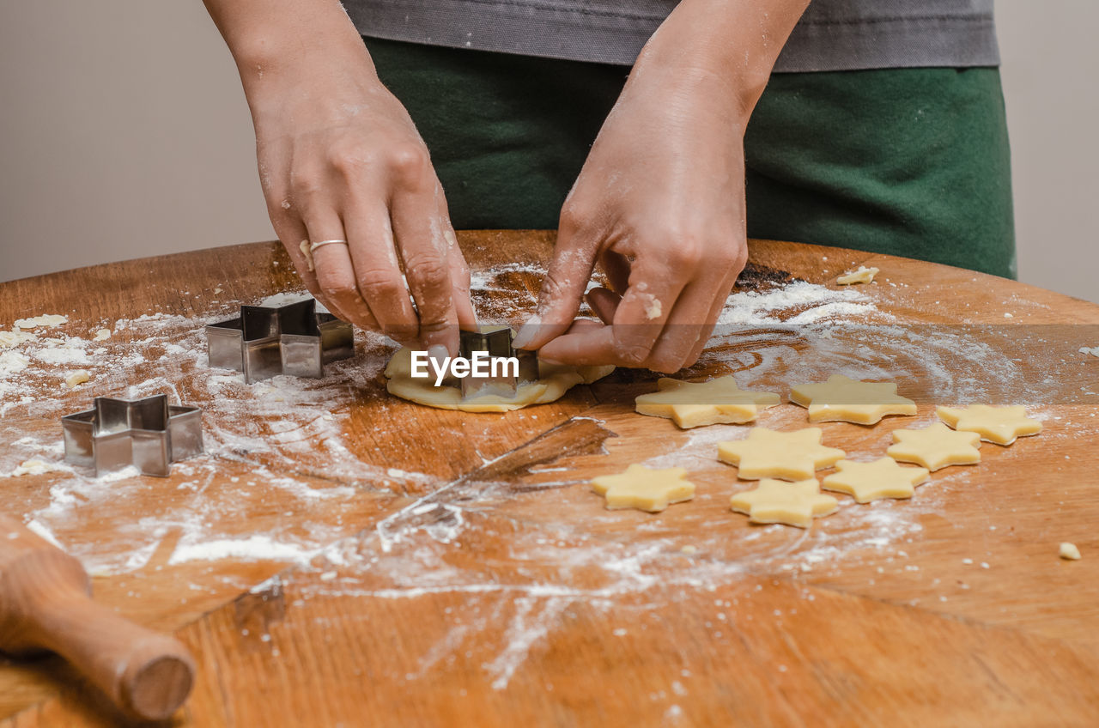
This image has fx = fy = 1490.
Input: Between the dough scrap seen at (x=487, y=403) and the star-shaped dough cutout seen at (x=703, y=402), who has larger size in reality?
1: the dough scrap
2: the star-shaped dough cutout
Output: 1
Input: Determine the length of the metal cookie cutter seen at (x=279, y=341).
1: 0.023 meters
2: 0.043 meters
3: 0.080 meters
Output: 3
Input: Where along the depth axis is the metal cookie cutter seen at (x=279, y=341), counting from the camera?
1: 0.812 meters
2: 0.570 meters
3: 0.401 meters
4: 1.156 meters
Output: 1
